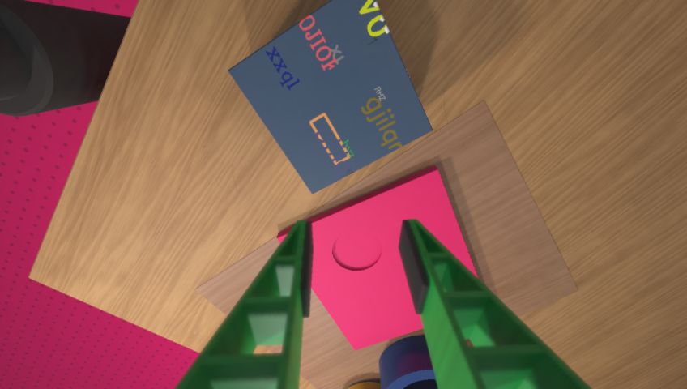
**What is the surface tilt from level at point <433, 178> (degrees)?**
about 0°

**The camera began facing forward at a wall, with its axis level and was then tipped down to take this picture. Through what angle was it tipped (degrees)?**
about 64°

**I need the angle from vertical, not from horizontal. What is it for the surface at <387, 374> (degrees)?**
about 0°

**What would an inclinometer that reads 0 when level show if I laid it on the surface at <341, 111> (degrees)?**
about 0°

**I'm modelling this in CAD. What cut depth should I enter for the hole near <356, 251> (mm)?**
about 3 mm

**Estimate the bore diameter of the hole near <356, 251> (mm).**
about 54 mm

